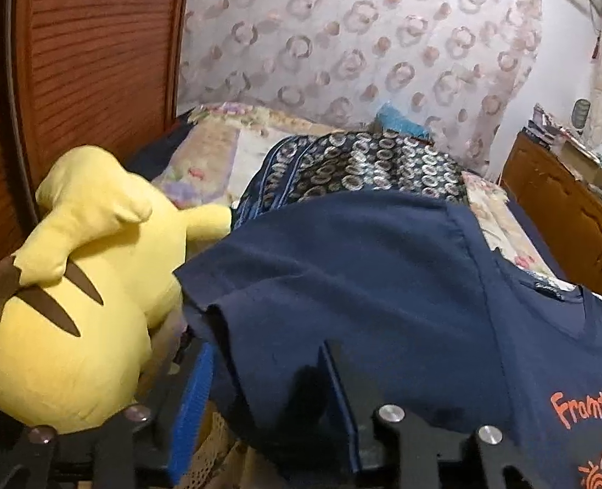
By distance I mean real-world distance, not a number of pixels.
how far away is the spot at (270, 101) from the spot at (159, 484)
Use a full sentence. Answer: The spot at (159, 484) and the spot at (270, 101) sit about 2.080 m from each other.
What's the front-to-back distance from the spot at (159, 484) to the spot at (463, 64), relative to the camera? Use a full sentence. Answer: In this image, the spot at (463, 64) is behind the spot at (159, 484) by roughly 1.644 m.
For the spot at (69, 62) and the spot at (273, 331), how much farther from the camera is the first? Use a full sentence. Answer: The difference in camera distance, the spot at (69, 62) minus the spot at (273, 331), is 0.306 m.
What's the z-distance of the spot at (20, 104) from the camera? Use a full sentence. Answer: The estimated depth of the spot at (20, 104) from the camera is 0.342 m.
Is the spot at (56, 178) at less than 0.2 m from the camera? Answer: No.
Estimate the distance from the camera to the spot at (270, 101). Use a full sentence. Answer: From the look of it, the spot at (270, 101) is 1.914 m from the camera.
